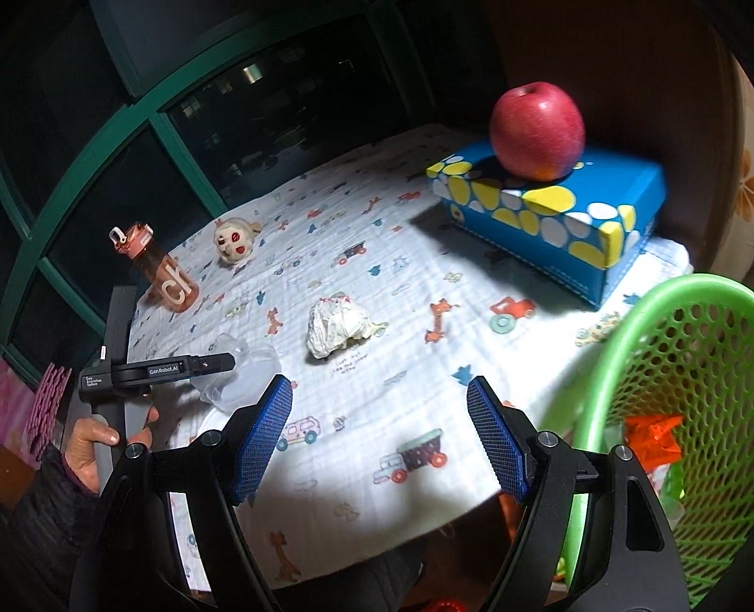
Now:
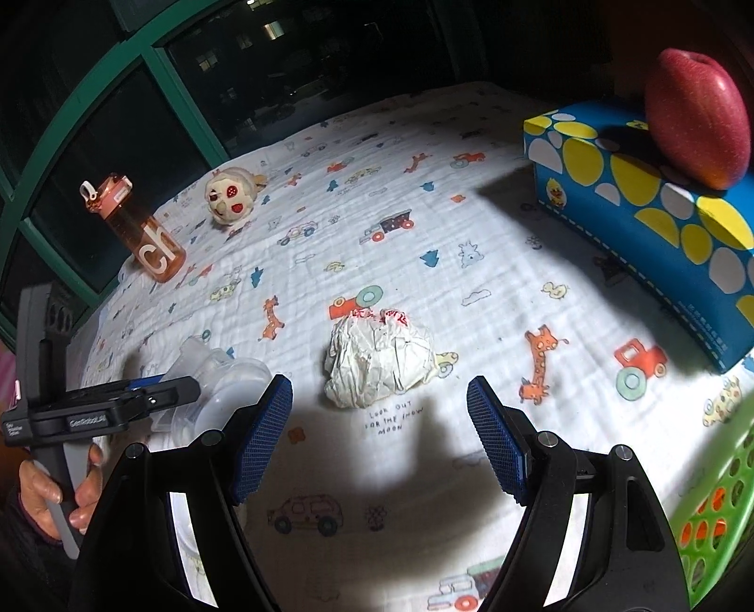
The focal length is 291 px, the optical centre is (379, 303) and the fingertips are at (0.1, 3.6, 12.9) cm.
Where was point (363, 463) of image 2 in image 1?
[332, 392]
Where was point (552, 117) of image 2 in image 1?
[446, 162]
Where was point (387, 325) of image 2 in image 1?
[338, 303]
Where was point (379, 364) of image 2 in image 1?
[334, 322]
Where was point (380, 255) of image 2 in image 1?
[343, 273]
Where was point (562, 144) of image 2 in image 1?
[447, 181]
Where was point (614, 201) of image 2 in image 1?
[480, 211]
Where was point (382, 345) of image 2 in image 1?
[335, 312]
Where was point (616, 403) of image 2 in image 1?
[490, 336]
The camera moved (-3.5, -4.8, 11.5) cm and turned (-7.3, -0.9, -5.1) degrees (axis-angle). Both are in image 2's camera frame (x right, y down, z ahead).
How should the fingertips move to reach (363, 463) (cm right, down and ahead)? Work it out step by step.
In image 1: (332, 392)
Lens distortion: too large to triangulate
Estimated depth ≈ 15.0 cm
Right of the camera ≈ -0.9 cm
Down from the camera ≈ 9.2 cm
From the fingertips = (right, down, depth) − fingertips = (-0.9, 9.2, 15.0) − (0.1, 3.6, 12.9) = (-1.0, 5.6, 2.1) cm
If I closed now, would that point be between the fingertips? no
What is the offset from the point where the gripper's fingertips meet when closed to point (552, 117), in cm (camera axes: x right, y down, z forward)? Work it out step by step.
In image 1: (446, 162)
Lens distortion: too large to triangulate
Estimated depth ≈ 15.6 cm
Right of the camera ≈ 13.0 cm
Down from the camera ≈ -14.0 cm
From the fingertips = (right, down, depth) − fingertips = (13.0, -14.0, 15.6) − (0.1, 3.6, 12.9) = (12.9, -17.6, 2.7) cm
If I closed now, would that point be between the fingertips? no
